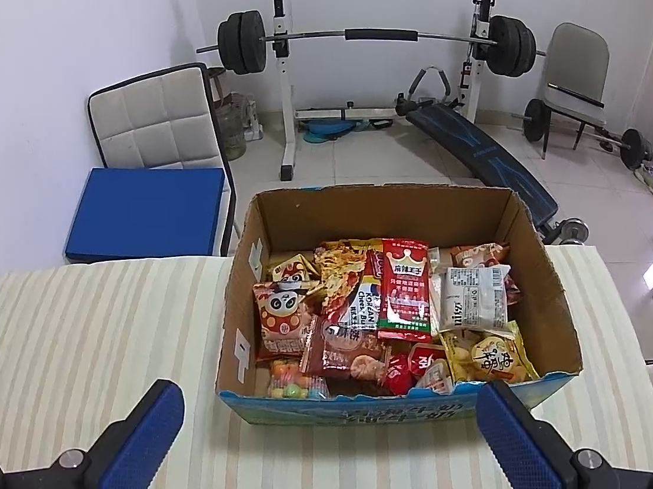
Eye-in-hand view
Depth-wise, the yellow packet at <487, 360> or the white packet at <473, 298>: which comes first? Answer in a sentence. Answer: Comparing the yellow packet at <487, 360> with the white packet at <473, 298>, the nearer to the camera is the yellow packet.
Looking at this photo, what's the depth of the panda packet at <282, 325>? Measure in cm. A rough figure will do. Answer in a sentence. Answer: The depth of the panda packet at <282, 325> is 36 cm.
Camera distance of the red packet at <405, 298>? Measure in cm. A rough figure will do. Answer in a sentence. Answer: The camera sees the red packet at <405, 298> at a depth of 39 cm.
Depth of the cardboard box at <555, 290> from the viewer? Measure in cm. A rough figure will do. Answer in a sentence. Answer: The camera is separated from the cardboard box at <555, 290> by 31 cm.
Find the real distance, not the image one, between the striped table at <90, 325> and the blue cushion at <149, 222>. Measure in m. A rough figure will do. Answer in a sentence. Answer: A string stretched from the striped table at <90, 325> to the blue cushion at <149, 222> would measure 0.46 m.
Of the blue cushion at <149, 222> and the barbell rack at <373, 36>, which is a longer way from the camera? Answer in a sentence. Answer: Of the blue cushion at <149, 222> and the barbell rack at <373, 36>, the one sitting further away is the barbell rack.
